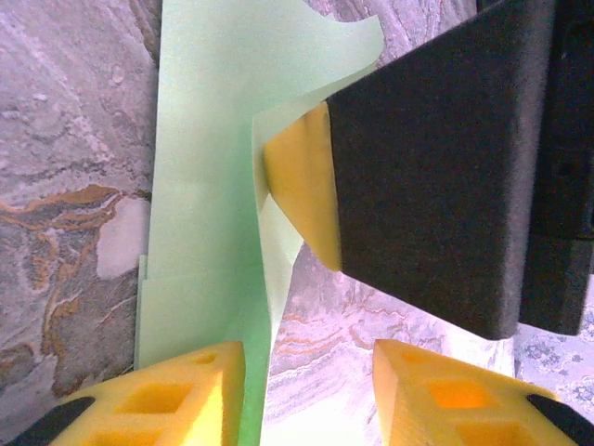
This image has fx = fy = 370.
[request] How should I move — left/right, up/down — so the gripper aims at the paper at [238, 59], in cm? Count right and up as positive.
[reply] -2.2, 6.9
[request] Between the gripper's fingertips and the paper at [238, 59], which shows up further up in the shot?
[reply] the paper at [238, 59]
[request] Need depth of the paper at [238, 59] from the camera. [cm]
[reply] 11.2
